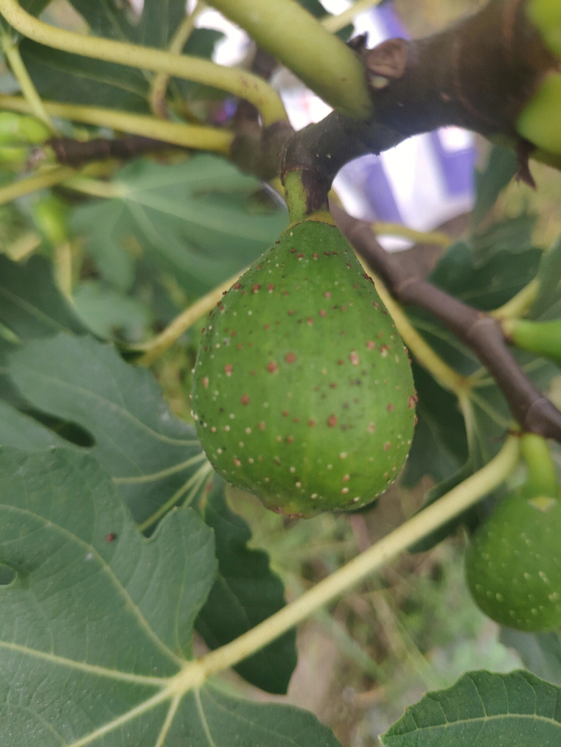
Along the viewing direction, how far away is the unripe fig near (304, 379)?
13.7 cm

Estimate the camera's range to the yellow-green stem near (354, 568).
16.2 cm

Is point (530, 119) nearer than 6 cm to the camera or not?
no

